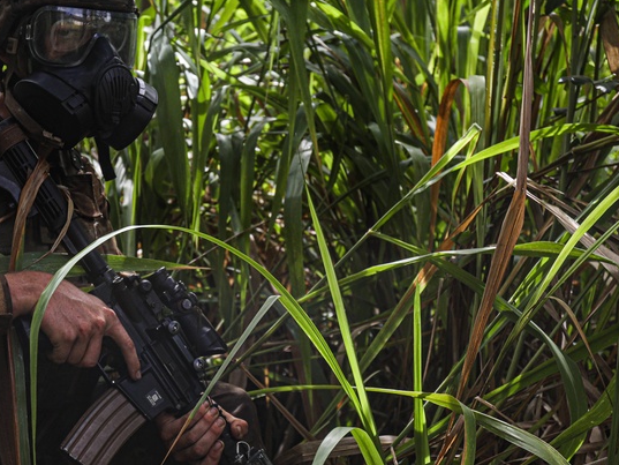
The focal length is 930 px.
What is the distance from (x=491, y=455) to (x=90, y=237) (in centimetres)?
82

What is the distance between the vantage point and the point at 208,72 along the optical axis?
2.15 meters

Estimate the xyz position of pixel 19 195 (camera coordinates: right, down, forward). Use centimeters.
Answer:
(-49, -6, 154)

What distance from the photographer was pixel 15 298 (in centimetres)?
143

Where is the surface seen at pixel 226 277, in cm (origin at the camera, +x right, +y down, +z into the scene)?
(-18, 10, 200)

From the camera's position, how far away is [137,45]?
7.22ft

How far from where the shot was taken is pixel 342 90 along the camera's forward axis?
2033 mm

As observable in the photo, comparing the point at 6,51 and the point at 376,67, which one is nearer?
the point at 6,51

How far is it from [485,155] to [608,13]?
1.92ft

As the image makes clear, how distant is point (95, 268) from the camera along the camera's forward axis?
5.33ft

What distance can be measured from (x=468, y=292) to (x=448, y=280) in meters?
0.06

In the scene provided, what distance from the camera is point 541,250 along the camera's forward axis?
1388 millimetres

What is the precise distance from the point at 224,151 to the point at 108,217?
0.28m

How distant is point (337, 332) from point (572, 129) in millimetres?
728

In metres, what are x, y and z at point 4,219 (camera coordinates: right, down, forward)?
(-0.53, -0.02, 1.56)

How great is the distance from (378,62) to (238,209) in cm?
43

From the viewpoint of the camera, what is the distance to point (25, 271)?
4.84 feet

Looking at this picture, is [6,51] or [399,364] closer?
[6,51]

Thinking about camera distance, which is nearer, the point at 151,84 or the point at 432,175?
the point at 432,175

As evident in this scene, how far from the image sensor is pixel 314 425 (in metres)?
1.83

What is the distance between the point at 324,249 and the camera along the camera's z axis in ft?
4.30
